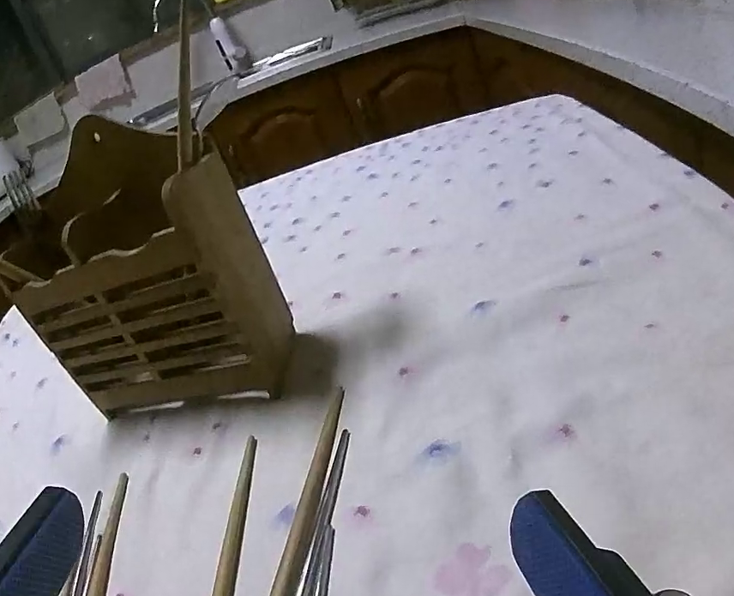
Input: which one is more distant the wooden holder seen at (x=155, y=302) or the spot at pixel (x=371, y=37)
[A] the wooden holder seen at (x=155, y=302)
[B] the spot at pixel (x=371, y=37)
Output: [B]
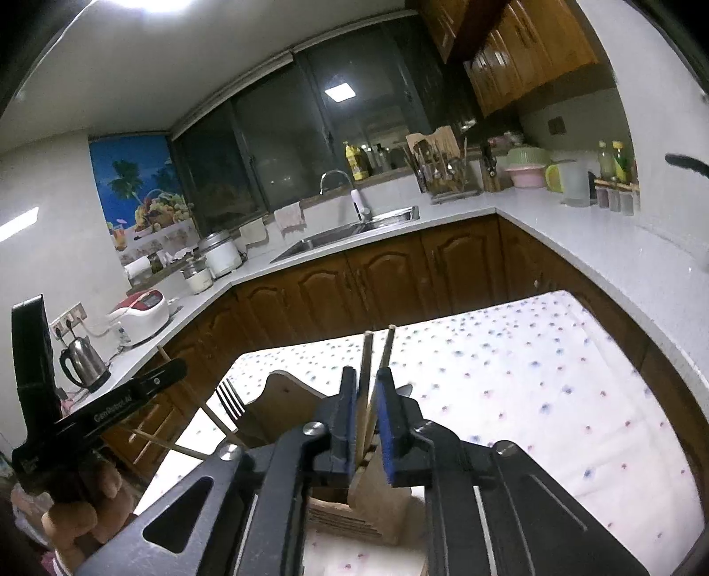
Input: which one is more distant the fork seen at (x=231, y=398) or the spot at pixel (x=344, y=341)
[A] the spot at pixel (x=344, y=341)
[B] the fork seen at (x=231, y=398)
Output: [A]
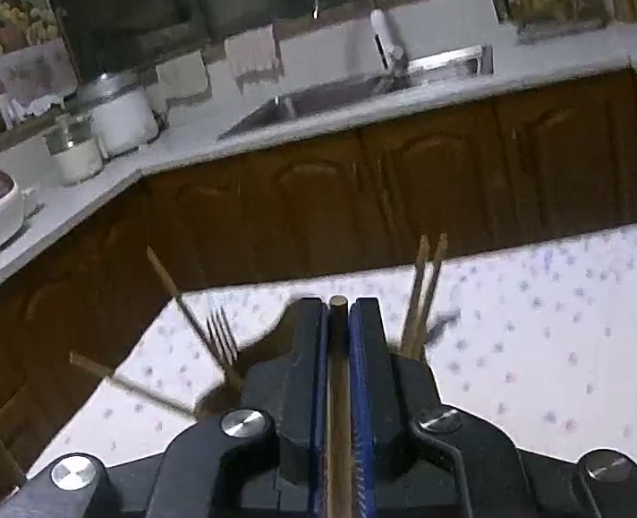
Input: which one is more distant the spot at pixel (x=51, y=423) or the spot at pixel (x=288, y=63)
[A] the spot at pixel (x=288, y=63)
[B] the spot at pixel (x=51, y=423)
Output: [A]
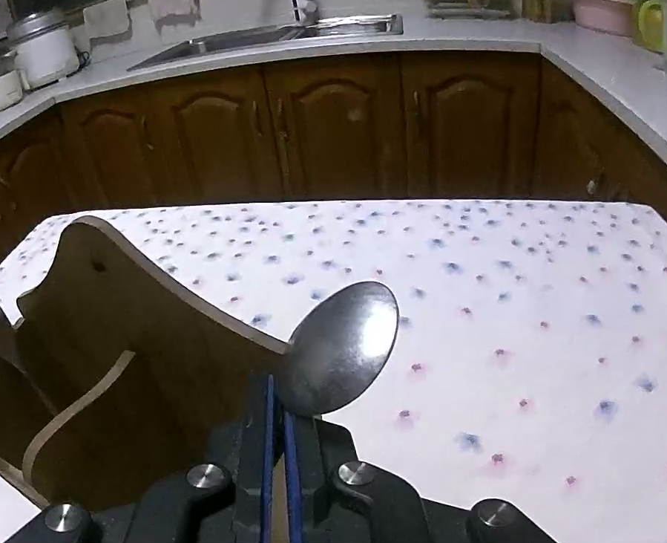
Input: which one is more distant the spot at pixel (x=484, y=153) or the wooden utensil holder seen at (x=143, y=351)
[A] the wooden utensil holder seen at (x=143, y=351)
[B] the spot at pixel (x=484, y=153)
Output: [B]
